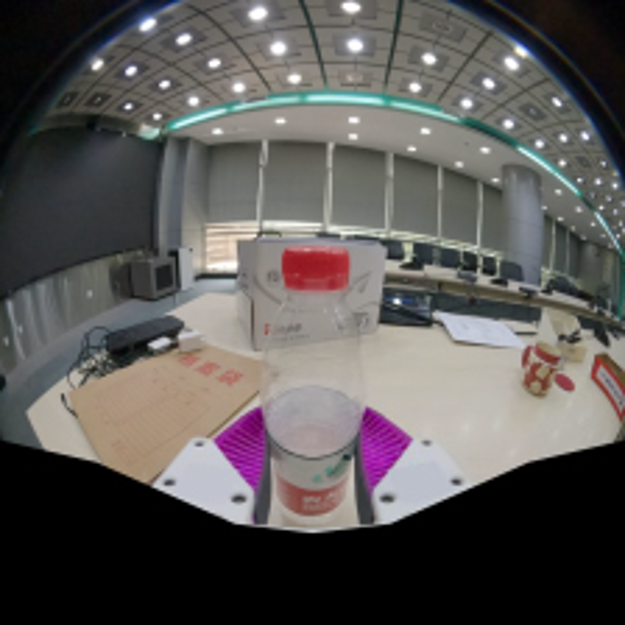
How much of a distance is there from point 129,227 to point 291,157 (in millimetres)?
3463

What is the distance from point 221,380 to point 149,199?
173.99 inches

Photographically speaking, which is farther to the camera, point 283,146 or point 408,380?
point 283,146

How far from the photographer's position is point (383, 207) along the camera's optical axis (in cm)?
486.2

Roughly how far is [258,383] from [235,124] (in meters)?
4.537

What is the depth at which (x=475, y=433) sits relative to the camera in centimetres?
25.7

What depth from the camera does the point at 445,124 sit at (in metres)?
2.379

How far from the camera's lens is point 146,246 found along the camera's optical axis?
3380 mm

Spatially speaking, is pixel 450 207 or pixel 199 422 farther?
pixel 450 207

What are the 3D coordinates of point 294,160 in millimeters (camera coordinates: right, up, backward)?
(-414, 3167, -4408)

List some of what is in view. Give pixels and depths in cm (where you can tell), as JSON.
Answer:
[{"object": "red label", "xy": [313, 495]}, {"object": "clear plastic cup", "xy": [313, 453]}, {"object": "brown cardboard sheet", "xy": [163, 400], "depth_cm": 29.9}, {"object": "pale table", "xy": [419, 378], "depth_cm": 41.1}]

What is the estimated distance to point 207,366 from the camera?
40.9 centimetres

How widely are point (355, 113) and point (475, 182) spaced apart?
4.112m

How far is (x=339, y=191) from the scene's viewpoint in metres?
4.716

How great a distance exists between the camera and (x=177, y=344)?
47.0 centimetres

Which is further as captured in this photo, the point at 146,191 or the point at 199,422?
the point at 146,191

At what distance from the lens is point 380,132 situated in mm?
3351

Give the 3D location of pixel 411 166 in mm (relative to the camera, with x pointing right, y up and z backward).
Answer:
(2250, 3351, -4557)
